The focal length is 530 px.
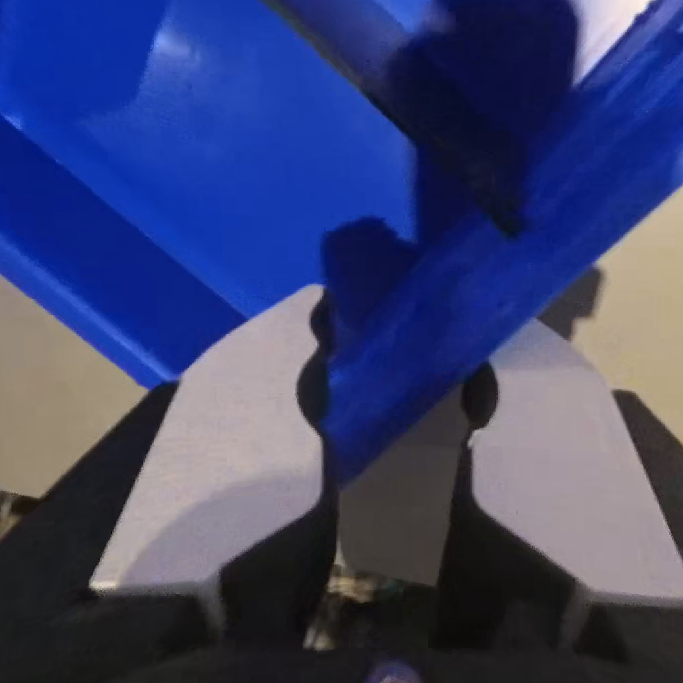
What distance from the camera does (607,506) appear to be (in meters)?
0.07

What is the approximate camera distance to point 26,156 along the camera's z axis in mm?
228

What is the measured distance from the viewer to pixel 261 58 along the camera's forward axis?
0.18 metres

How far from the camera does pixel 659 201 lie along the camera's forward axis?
0.07 metres

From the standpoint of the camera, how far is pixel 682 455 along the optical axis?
7.6 centimetres

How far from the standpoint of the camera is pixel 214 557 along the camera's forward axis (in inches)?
2.65

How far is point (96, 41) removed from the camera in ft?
0.66

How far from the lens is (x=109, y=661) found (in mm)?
58

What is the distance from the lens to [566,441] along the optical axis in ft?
0.26
